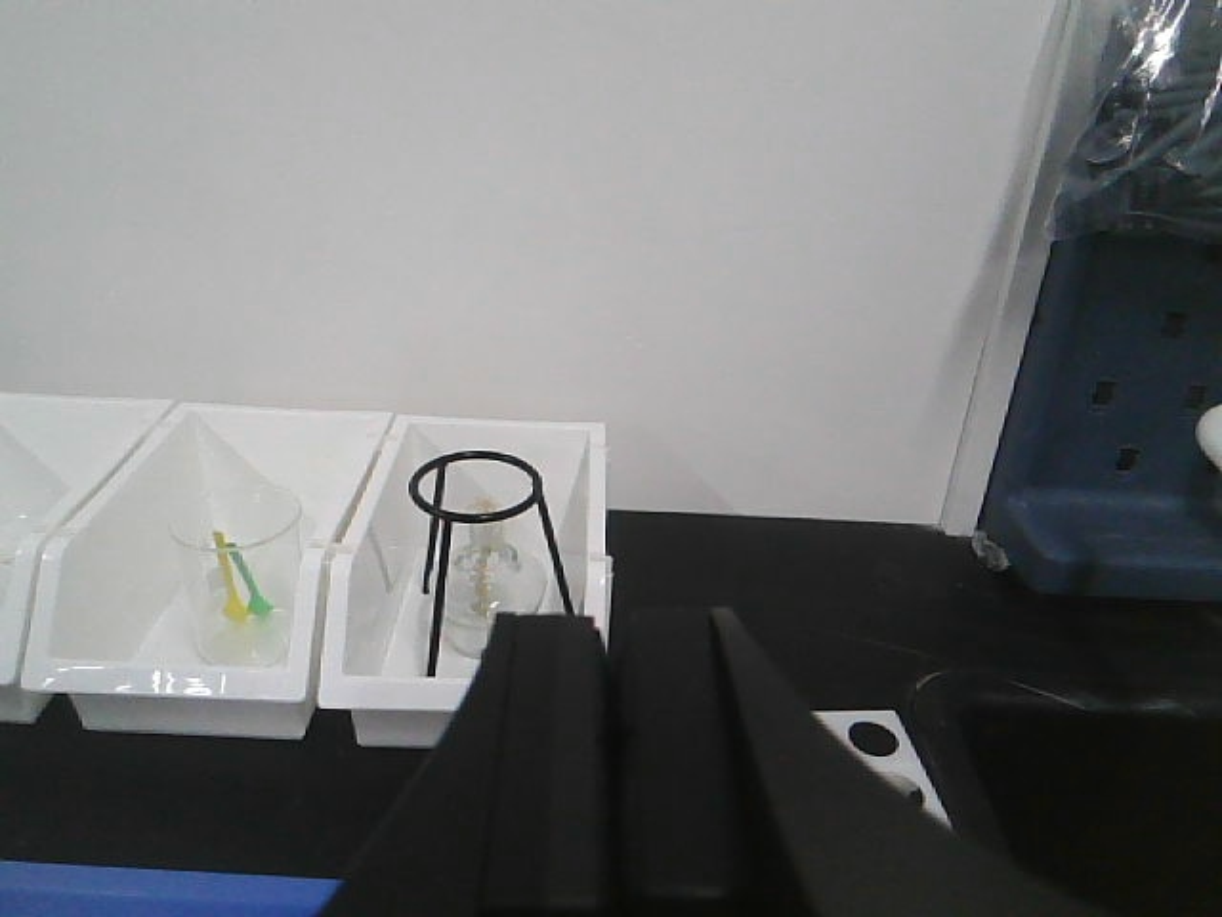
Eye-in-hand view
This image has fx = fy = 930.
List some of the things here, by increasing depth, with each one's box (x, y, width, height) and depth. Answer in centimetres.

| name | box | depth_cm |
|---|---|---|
| white power strip | [811, 711, 140, 116] | 46.2 |
| clear plastic cup | [170, 485, 132, 182] | 55.9 |
| clear plastic bag | [1052, 0, 170, 243] | 57.3 |
| white plastic bin | [319, 416, 290, 331] | 57.4 |
| white plastic bin | [23, 405, 368, 332] | 57.6 |
| clear glass bottle | [443, 522, 103, 135] | 59.4 |
| white plastic bin | [0, 394, 170, 328] | 70.2 |
| blue plastic bin | [981, 233, 241, 367] | 75.4 |

